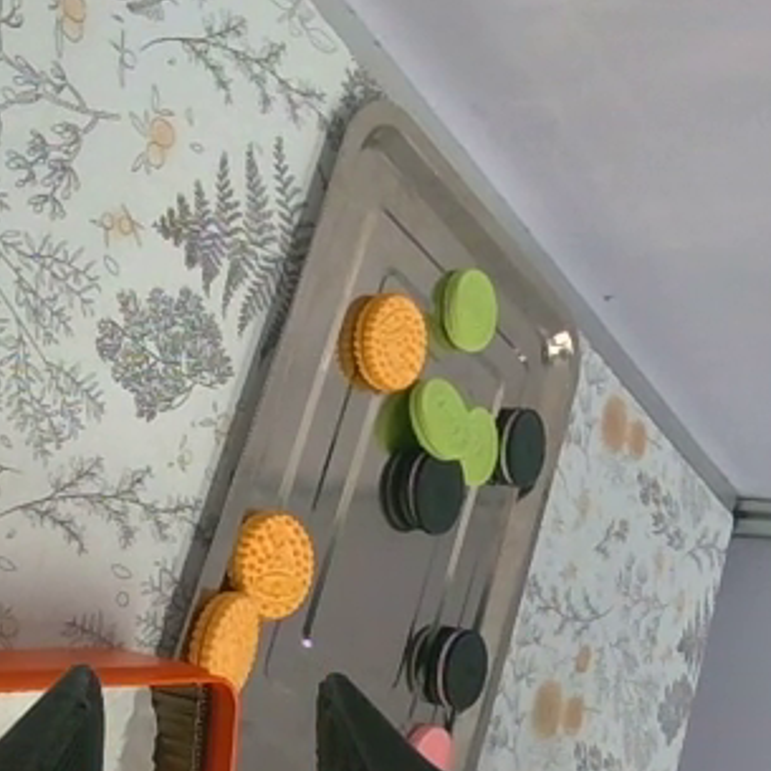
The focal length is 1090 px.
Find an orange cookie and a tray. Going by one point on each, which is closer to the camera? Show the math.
Orange cookie: pixel (271, 559), depth ≈ 48.7 cm
Tray: pixel (405, 231), depth ≈ 54.7 cm
Depths: 48.7 < 54.7
Closer to the camera: orange cookie
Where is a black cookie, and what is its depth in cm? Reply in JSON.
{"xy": [524, 441], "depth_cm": 64.1}
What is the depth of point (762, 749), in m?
0.912
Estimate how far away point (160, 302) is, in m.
0.443
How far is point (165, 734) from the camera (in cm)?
42.5
